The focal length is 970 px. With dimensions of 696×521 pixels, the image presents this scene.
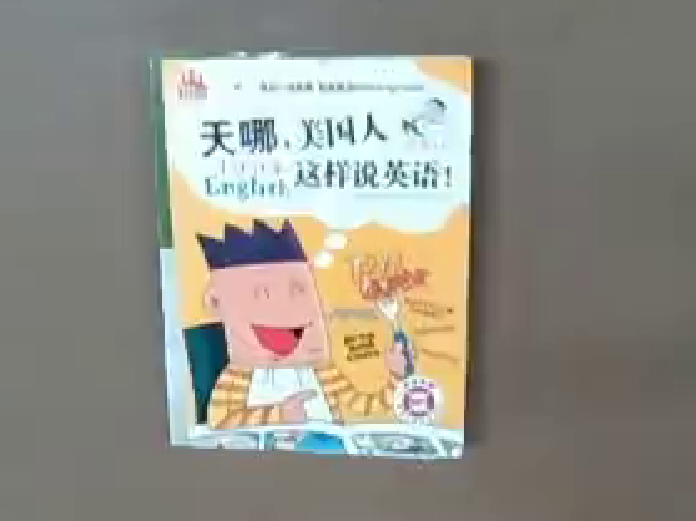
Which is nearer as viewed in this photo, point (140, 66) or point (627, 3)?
point (627, 3)

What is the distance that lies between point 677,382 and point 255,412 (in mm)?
261

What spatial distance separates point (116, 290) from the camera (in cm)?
62.1

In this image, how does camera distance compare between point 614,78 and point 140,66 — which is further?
point 140,66

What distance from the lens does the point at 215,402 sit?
1.978 feet

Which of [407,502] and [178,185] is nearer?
[178,185]

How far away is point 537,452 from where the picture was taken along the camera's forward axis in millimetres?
602

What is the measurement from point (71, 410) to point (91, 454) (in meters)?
0.03

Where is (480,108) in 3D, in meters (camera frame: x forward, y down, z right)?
(0.571, -0.086, 0.077)

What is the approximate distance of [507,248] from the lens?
58.2 cm

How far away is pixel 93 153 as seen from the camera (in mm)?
607

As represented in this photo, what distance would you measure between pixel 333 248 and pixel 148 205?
12.1 centimetres

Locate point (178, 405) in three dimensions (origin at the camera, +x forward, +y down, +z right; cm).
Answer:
(60.8, 9.2, -10.6)

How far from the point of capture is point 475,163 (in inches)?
22.70

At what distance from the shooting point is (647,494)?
23.55 inches

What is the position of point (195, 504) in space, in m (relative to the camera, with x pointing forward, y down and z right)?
(0.640, 0.164, -0.102)

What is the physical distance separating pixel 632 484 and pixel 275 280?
0.26 meters

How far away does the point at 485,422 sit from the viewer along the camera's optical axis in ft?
1.98

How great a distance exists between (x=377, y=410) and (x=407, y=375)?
2.9 cm

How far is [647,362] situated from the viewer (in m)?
0.58

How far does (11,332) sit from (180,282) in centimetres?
13.0
